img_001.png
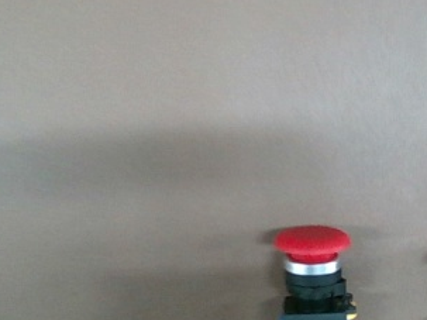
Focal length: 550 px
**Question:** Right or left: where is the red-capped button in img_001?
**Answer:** Right

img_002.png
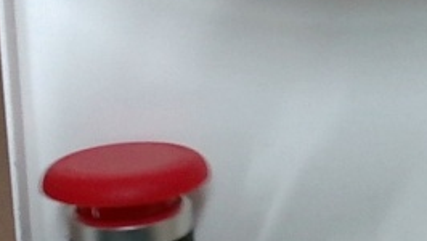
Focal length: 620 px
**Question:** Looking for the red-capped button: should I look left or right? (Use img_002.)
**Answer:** Left

